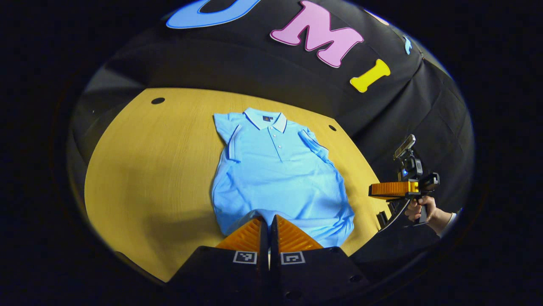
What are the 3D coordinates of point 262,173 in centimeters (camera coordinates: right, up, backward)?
(-2.0, -4.4, -31.0)

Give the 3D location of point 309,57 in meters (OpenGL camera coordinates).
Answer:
(0.145, 0.433, -0.374)

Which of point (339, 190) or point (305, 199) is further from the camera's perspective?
point (339, 190)

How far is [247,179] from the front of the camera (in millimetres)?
283

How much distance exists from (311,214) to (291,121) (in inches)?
16.01

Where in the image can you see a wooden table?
(140, 170)

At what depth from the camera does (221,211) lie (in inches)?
8.37

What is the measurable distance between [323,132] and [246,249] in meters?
0.62

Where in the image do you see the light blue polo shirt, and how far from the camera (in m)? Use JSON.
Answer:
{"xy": [278, 178], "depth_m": 0.317}

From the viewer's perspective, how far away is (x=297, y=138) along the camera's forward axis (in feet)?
1.55

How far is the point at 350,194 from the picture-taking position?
0.38 m

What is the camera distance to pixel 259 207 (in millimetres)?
249

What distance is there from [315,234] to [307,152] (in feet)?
0.94

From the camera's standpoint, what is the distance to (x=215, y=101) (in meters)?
0.45

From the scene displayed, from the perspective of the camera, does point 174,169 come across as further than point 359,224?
No

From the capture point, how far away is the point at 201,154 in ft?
0.94

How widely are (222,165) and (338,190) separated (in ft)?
1.09

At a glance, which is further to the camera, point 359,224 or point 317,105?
point 317,105

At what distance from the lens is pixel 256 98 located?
1.853ft
